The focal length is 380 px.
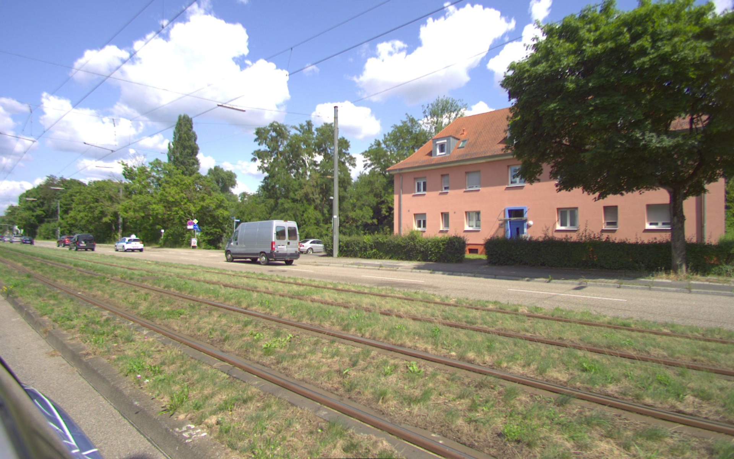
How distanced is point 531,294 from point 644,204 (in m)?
15.9

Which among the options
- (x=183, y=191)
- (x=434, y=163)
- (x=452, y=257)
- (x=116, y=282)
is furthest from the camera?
(x=183, y=191)

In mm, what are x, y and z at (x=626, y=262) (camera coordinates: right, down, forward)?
(11178, 1416, 16105)

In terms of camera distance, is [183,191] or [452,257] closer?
[452,257]

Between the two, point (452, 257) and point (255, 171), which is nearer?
point (452, 257)

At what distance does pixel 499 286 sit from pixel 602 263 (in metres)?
7.88

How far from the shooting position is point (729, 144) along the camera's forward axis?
39.2ft

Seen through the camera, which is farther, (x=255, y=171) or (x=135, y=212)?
(x=135, y=212)

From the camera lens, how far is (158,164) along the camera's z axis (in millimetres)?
53784

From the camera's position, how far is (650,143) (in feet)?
38.0

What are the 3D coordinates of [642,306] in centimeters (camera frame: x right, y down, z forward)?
(616, 168, 836)

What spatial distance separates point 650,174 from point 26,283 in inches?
759

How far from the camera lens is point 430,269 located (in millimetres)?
18011

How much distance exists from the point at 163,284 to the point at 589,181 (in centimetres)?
1596

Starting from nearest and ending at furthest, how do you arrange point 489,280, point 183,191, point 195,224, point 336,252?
point 489,280 → point 336,252 → point 195,224 → point 183,191

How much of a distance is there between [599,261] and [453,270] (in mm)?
6277

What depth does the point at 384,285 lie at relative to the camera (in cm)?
1146

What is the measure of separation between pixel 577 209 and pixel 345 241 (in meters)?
14.9

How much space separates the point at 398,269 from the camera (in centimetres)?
1879

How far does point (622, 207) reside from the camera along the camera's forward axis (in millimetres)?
21567

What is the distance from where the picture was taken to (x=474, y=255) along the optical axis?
2495 cm

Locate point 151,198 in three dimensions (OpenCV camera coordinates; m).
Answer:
(-27.94, -3.82, 50.82)

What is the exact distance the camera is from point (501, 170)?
26.2m
